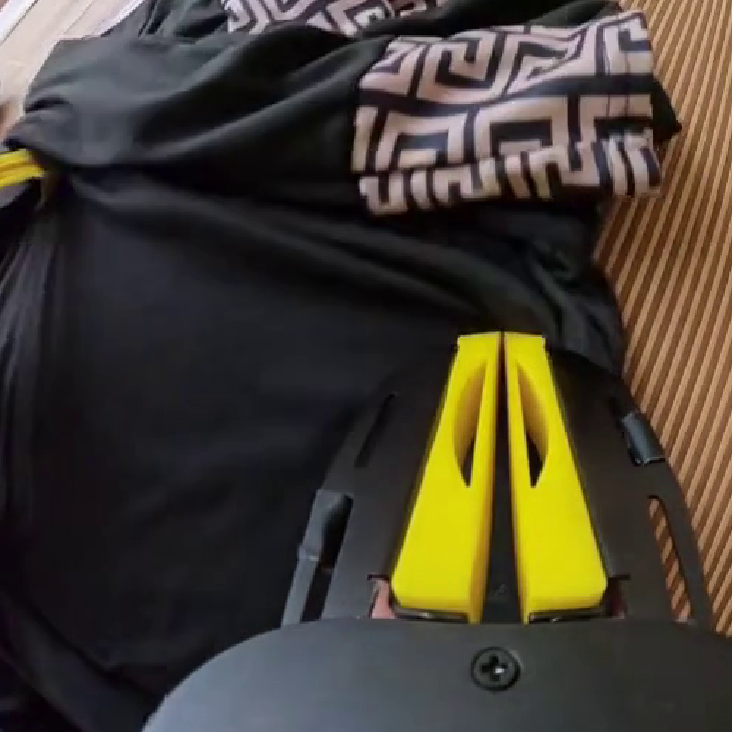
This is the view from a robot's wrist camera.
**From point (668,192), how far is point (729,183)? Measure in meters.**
0.052 meters

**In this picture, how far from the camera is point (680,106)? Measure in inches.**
7.2 inches

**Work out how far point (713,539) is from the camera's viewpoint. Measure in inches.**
5.9 inches

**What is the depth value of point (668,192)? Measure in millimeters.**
179 millimeters

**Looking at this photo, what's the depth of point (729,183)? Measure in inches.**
6.7 inches

